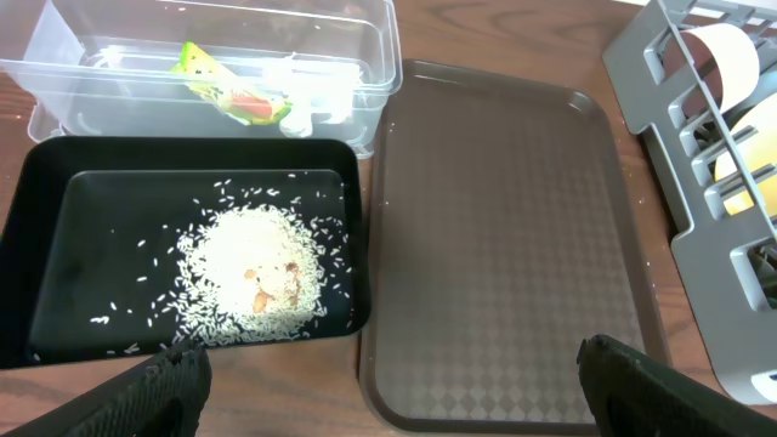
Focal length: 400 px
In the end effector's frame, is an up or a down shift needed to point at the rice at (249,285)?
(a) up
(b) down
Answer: b
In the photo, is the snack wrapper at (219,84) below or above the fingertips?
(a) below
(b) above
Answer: b
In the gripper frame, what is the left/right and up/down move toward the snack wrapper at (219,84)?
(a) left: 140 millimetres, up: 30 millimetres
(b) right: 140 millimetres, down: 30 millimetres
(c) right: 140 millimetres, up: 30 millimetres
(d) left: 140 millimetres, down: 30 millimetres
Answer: a
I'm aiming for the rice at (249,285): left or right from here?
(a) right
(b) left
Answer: b
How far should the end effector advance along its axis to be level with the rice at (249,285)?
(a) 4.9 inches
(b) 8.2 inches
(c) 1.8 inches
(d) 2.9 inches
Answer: b
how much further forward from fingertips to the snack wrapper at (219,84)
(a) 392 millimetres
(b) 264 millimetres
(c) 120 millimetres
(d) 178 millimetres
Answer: b
